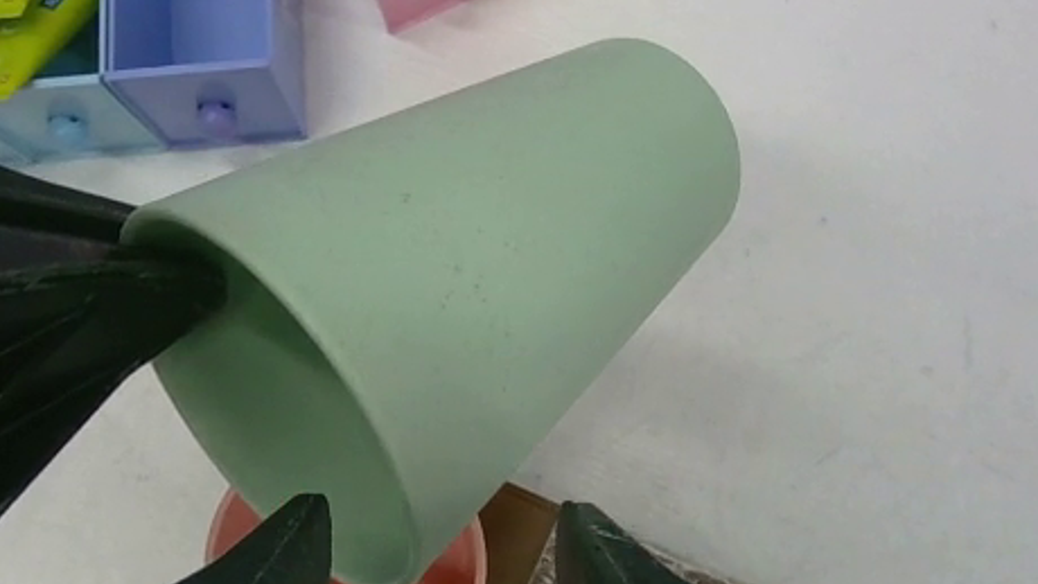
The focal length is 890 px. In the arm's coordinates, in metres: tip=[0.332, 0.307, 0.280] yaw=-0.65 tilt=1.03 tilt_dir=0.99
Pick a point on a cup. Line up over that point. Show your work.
Cup: at (443, 264)
Going straight down, the gripper lands at: (438, 518)
Offset right in the picture ≈ 0.001 m
Offset up in the picture ≈ 0.042 m
Picture right, in the arm's axes = (cos(yaw), sin(yaw)) = (cos(-0.65), sin(-0.65)) = (0.796, -0.605)
Picture up, in the arm's axes = (-sin(yaw), cos(yaw)) = (0.605, 0.796)
Move = offset right * picture right + offset up * picture up = 0.001 * (0.796, -0.605) + 0.042 * (0.605, 0.796) = (0.026, 0.033) m
Goal = tip + move = (0.332, 0.307) + (0.026, 0.033) = (0.358, 0.340) m
Length of the move = sqrt(0.026^2 + 0.033^2) = 0.042 m
Lined up before moving (within 0.02 m)? 0.042 >= 0.02, so no
